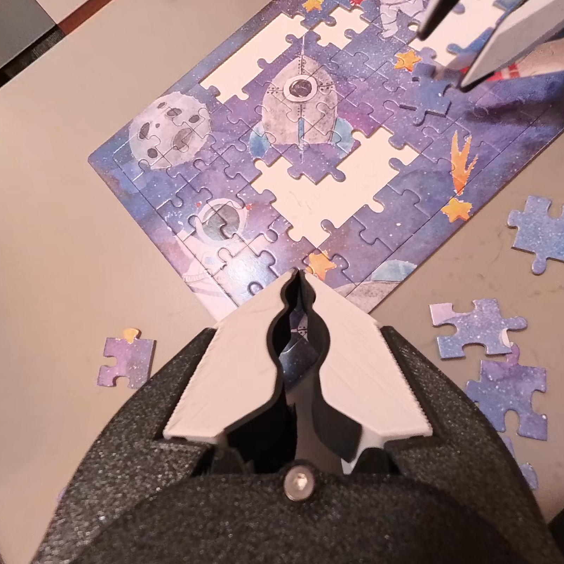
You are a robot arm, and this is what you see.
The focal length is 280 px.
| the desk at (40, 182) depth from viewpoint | 225 millimetres |
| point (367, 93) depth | 184 millimetres |
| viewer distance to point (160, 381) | 77 millimetres |
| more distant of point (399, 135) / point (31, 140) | Point (31, 140) |
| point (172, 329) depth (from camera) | 167 millimetres |
